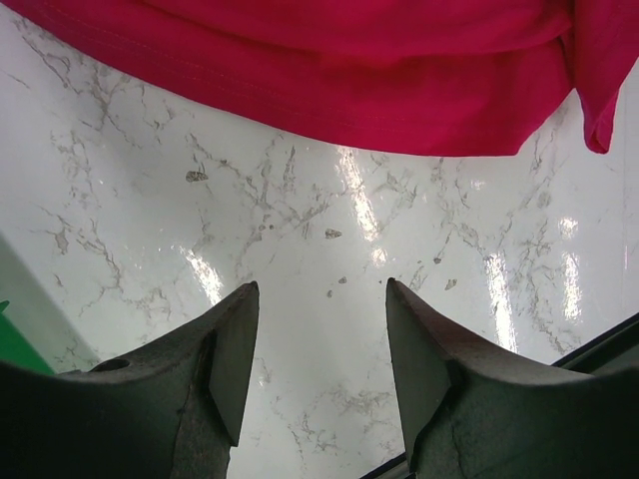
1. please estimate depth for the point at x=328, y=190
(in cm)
22.9 centimeters
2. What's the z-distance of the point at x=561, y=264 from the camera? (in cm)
31.7 centimeters
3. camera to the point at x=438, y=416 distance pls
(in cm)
8.0 centimeters
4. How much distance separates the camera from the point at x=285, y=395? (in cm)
27.0 centimeters
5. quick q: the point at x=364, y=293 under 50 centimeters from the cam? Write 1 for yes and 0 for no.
1
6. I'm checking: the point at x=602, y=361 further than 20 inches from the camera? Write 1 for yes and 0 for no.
0
